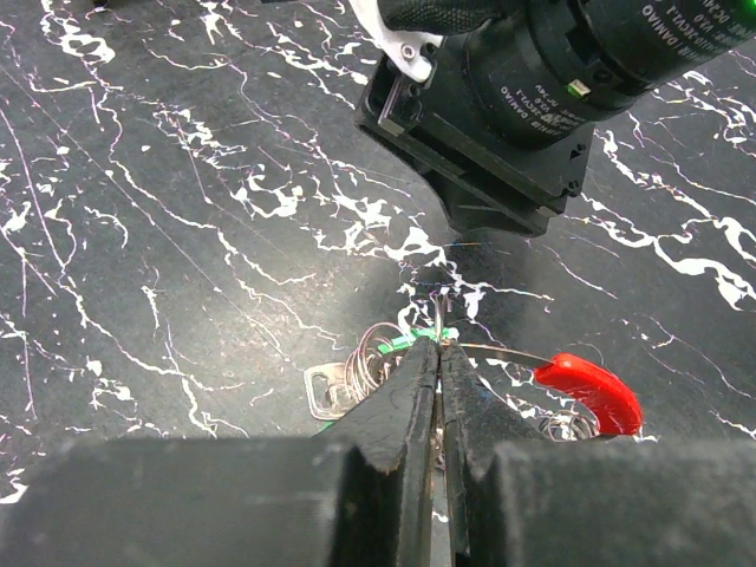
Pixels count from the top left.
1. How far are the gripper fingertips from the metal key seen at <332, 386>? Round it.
Approx. 13 cm.
